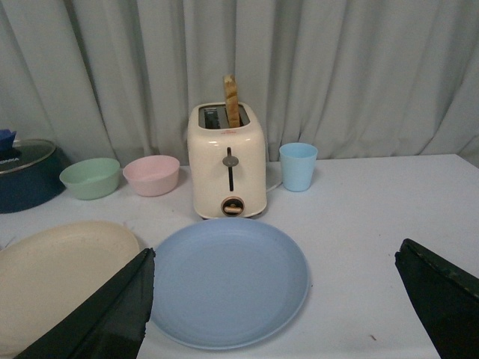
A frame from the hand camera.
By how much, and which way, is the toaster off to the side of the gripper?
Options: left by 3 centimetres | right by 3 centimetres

left by 3 centimetres

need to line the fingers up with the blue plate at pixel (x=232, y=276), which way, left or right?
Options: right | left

left

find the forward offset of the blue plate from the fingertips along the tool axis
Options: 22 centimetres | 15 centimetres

22 centimetres

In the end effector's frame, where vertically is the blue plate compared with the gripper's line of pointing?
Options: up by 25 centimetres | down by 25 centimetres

down by 25 centimetres

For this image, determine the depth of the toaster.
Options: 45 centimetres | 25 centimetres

45 centimetres

